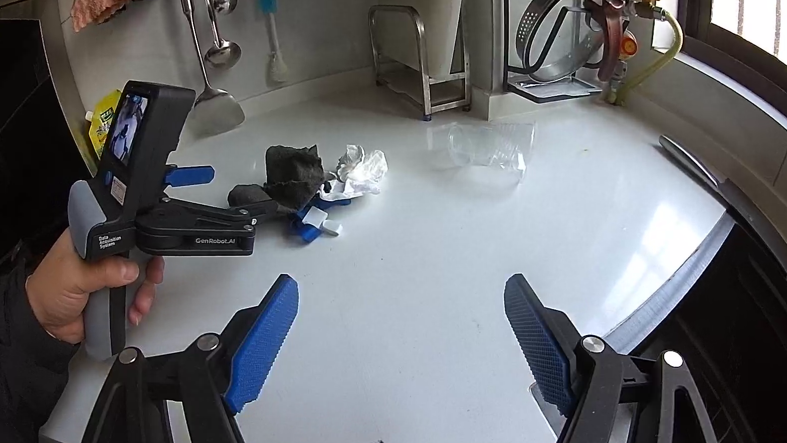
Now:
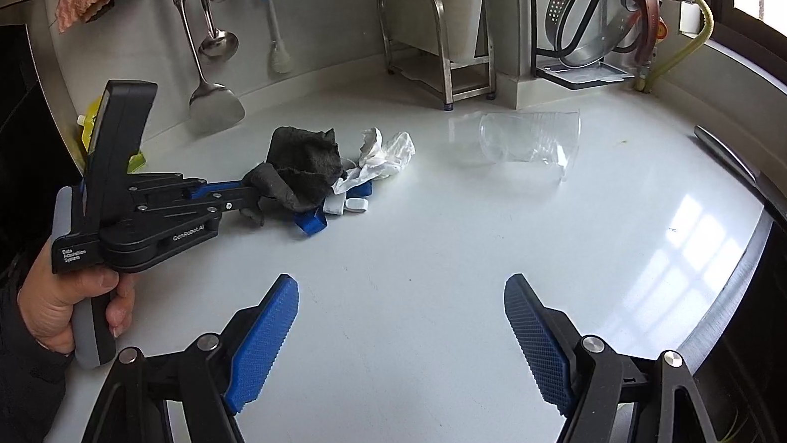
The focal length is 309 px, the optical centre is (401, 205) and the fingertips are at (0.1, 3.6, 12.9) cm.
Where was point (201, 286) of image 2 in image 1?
[196, 289]
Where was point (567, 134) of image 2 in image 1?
[525, 143]
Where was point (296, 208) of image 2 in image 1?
[287, 214]
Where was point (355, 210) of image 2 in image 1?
[338, 217]
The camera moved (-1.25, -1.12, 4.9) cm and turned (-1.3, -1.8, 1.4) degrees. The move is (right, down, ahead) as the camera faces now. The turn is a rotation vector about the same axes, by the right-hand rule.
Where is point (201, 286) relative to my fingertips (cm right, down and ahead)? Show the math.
Match in image 1: (196, 289)
Lens distortion: too large to triangulate
Depth ≈ 21.7 cm
Right of the camera ≈ -17.1 cm
Down from the camera ≈ 6.9 cm
Offset = (right, down, depth) − fingertips = (-17.1, 6.9, 21.7) − (0.1, 3.6, 12.9) = (-17.2, 3.3, 8.8) cm
Between the fingers? no
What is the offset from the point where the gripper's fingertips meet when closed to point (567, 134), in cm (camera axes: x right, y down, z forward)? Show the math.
Match in image 1: (525, 143)
Lens distortion: too large to triangulate
Depth ≈ 23.0 cm
Right of the camera ≈ 14.1 cm
Down from the camera ≈ -6.0 cm
Offset = (right, down, depth) − fingertips = (14.1, -6.0, 23.0) − (0.1, 3.6, 12.9) = (14.0, -9.6, 10.1) cm
Between the fingers? no
